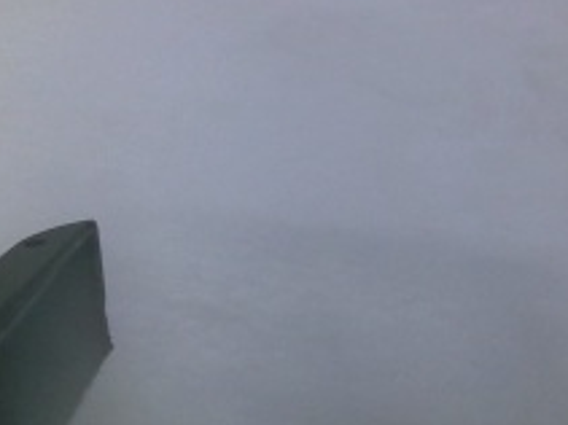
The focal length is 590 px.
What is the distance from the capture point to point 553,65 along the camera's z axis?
0.717ft

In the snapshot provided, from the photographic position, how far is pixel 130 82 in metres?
0.207

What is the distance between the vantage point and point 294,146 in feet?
0.608

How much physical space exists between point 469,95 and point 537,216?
0.190 feet

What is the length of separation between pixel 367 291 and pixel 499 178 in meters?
0.061

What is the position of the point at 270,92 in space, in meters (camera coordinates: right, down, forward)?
(-0.005, -0.042, 0.204)

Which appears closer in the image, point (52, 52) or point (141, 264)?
point (141, 264)

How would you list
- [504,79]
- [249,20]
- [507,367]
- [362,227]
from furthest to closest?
[249,20]
[504,79]
[362,227]
[507,367]

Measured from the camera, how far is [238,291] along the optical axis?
0.148 meters

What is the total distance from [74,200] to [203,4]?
0.117 m

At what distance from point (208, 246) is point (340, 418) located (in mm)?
57

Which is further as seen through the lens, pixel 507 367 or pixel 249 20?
pixel 249 20

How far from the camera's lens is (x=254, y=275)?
0.151 metres

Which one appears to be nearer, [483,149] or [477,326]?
[477,326]

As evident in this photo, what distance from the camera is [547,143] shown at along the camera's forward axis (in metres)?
0.187

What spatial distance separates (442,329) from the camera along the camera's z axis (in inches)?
5.54

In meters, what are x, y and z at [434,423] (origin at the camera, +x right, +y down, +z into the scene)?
(0.032, 0.045, 0.125)

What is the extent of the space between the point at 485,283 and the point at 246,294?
0.062m

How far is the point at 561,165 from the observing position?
0.593 ft

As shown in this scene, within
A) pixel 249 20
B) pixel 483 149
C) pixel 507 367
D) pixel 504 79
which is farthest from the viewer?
pixel 249 20

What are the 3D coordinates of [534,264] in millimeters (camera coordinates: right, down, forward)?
(67, 14, 154)

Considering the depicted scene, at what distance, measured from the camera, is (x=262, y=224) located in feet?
0.534

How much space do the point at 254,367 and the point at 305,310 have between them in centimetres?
1.9
